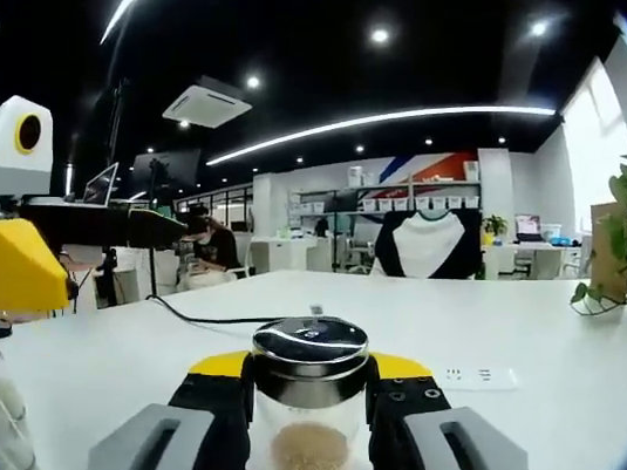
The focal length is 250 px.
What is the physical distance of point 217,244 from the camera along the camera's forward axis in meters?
2.001

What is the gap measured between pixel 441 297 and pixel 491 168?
4.684 m

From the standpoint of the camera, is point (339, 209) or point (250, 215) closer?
point (339, 209)

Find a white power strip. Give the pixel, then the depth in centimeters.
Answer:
[476, 376], 20.7 centimeters

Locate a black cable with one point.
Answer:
(216, 321)

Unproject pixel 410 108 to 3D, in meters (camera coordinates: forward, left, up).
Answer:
(3.477, -1.605, 2.102)

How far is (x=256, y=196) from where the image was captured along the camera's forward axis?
5.417 metres

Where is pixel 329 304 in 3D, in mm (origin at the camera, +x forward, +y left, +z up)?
(551, -38, -158)

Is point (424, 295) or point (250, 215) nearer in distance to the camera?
point (424, 295)

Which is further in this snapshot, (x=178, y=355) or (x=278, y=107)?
(x=278, y=107)

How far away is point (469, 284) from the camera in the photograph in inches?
25.70

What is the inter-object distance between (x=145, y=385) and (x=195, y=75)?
3.317 meters

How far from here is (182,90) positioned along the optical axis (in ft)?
8.209

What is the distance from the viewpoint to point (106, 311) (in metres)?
0.395

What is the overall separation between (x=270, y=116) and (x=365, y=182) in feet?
8.185

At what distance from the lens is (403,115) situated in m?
3.129

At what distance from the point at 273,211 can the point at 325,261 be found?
6.479 ft

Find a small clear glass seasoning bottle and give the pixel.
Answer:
(309, 414)

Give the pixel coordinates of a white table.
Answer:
(547, 420)

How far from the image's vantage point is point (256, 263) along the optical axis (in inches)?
137.31

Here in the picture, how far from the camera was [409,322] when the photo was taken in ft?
1.342
